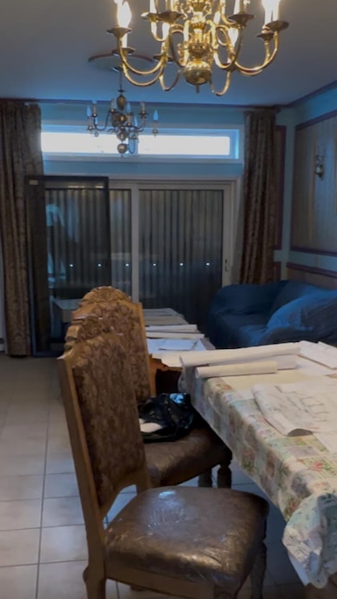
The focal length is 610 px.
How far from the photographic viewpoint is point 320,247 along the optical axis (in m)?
5.68

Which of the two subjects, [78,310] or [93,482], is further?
[78,310]

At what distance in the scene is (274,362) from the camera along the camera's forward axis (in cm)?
245

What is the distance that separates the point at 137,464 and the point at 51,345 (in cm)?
422

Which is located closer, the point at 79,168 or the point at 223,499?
the point at 223,499

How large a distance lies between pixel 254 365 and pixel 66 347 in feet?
2.82

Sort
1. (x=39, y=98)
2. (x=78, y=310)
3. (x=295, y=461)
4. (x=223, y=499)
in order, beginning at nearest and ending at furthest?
1. (x=295, y=461)
2. (x=223, y=499)
3. (x=78, y=310)
4. (x=39, y=98)

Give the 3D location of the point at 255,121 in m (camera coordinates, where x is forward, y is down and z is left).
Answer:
(6.14, -1.72, -0.85)

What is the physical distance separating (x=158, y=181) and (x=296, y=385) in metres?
4.43

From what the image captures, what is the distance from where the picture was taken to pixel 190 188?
6.43m

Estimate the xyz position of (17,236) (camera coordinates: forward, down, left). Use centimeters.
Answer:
(597, -60, 145)

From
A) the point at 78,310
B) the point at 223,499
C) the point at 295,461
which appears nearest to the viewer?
the point at 295,461

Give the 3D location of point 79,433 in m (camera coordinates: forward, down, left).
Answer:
(1.71, 0.38, 0.25)

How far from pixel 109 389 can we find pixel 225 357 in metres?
0.71

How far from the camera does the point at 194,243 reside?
654 cm

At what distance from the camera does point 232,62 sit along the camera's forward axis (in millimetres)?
2205

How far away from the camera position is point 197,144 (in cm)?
637

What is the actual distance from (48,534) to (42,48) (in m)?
3.04

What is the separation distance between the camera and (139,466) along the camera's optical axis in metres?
2.11

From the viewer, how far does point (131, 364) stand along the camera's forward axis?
108 inches

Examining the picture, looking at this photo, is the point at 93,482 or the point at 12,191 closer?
the point at 93,482

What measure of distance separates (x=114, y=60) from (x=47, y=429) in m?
2.54

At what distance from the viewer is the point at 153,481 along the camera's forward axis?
7.33ft
